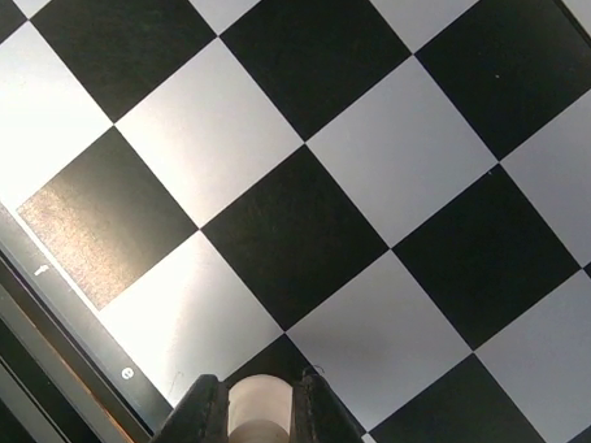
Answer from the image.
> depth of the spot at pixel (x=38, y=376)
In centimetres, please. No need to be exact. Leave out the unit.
16
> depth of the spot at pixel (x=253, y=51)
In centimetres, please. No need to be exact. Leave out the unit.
12
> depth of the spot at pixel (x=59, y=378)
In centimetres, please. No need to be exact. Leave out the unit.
16
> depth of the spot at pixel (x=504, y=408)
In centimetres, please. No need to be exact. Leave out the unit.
12
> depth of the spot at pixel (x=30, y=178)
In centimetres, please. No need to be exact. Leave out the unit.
12
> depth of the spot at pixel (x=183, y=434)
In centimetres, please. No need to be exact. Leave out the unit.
6
